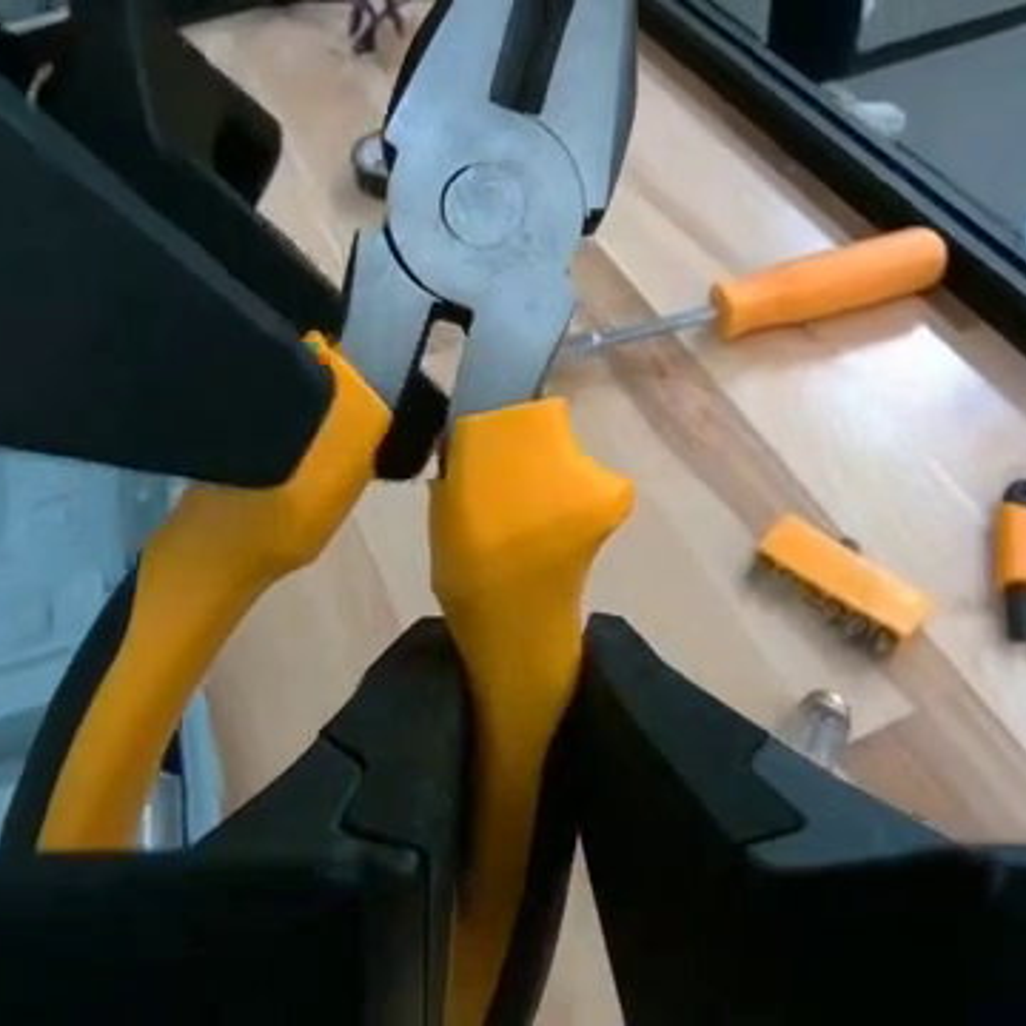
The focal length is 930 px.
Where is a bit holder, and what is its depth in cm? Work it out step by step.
Location: (842, 579)
Edges: (762, 537), (913, 634)
Size in the image = √((913 - 762)² + (634 - 537)²) = 179 px
Physical size ≈ 4.9 cm
Depth = focal length × physical size / size in the image = 930 × 4.9 / 179 = 25.5 cm
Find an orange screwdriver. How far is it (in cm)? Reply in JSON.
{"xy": [796, 286], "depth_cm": 33.7}
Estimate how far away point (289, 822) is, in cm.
6.1
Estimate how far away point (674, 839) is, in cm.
6.9
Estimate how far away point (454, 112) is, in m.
0.095
